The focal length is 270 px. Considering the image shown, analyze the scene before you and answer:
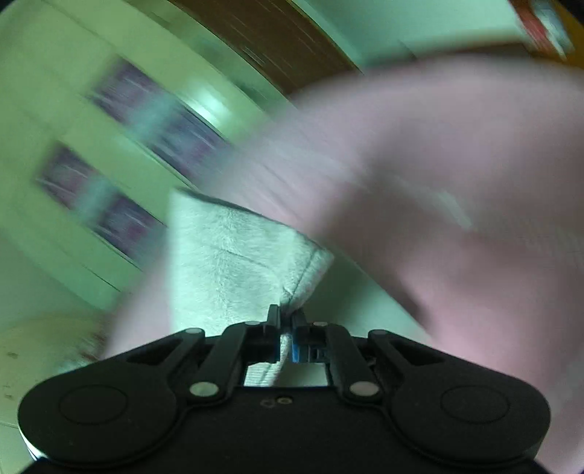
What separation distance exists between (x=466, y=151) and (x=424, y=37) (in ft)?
7.027

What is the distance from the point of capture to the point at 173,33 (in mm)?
1517

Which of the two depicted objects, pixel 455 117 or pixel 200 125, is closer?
pixel 455 117

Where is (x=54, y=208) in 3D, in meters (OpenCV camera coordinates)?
(-1.782, -0.316, 1.512)

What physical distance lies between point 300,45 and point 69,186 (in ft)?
7.698

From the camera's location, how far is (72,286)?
1753 millimetres

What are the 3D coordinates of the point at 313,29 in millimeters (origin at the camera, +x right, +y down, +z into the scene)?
(268, -2159, 2029)

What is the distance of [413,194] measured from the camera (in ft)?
0.781

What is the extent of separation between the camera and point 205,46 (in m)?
1.799

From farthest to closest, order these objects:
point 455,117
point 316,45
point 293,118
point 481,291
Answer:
point 316,45
point 293,118
point 455,117
point 481,291

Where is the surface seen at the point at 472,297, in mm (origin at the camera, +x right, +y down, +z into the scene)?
(122, 32, 147)

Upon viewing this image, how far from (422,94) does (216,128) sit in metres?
1.722

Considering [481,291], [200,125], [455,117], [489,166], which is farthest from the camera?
[200,125]

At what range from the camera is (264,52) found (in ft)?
6.581

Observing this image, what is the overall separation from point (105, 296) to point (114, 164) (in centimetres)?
108.2

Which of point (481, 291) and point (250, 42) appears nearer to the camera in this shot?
point (481, 291)

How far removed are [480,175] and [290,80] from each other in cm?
249.5

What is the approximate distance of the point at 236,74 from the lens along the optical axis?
200.2 centimetres

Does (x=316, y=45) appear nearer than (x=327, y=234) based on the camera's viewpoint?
No

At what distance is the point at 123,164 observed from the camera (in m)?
1.627

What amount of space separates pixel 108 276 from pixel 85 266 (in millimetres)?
224

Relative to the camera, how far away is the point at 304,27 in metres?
1.995

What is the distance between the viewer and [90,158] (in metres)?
1.512
